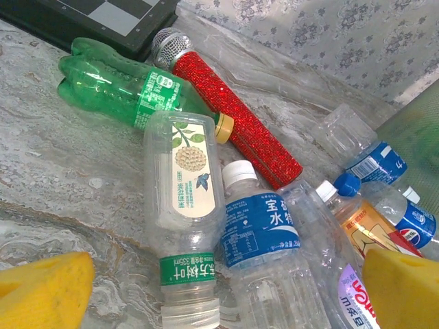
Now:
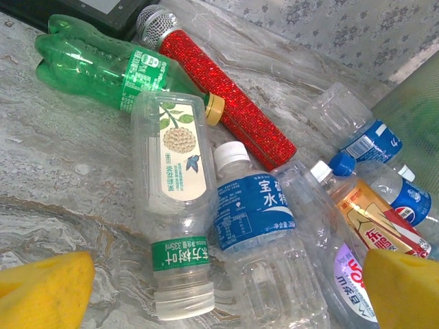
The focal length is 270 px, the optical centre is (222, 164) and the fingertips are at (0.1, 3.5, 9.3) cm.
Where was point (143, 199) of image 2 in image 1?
[154, 214]
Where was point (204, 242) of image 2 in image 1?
[211, 259]
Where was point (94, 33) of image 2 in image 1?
[113, 55]
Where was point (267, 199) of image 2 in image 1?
[274, 218]
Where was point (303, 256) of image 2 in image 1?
[308, 276]
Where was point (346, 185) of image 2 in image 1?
[350, 205]
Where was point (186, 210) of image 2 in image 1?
[194, 226]
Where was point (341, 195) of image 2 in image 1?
[345, 215]
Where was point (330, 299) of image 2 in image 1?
[334, 319]
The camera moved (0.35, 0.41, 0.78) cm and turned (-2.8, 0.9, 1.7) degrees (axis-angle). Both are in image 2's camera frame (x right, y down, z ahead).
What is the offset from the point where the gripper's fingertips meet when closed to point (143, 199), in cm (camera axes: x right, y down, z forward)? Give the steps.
In image 1: (154, 214)
Lens distortion: small
Without the rotation = (154, 214) rotated by (2.8, -0.9, -1.7) degrees = (151, 203)
Parallax in x = 151 - 143 = 8 px, too small to triangulate
Depth by eye ≈ 18.0 cm
Right of the camera = (x - centre x) × depth / focal length = (143 - 222) × 18.0 / 270 = -5.3 cm
Down from the camera = (y - centre y) × depth / focal length = (199 - 164) × 18.0 / 270 = 2.3 cm
Offset = (right, down, depth) - fingertips = (-5.3, 2.3, 18.0) - (0.1, 3.5, 9.3) = (-5.4, -1.2, 8.7) cm
Between the fingers? no
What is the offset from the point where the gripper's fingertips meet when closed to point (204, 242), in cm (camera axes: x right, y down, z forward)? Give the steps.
In image 1: (211, 259)
Lens distortion: small
Without the rotation = (211, 259) rotated by (2.8, -0.9, -1.7) degrees = (210, 245)
Parallax in x = 210 - 204 = 6 px, too small to triangulate
Depth by eye ≈ 19.1 cm
Right of the camera = (x - centre x) × depth / focal length = (204 - 222) × 19.1 / 270 = -1.3 cm
Down from the camera = (y - centre y) × depth / focal length = (242 - 164) × 19.1 / 270 = 5.5 cm
Offset = (right, down, depth) - fingertips = (-1.3, 5.5, 19.1) - (0.1, 3.5, 9.3) = (-1.4, 2.0, 9.8) cm
Between the fingers? no
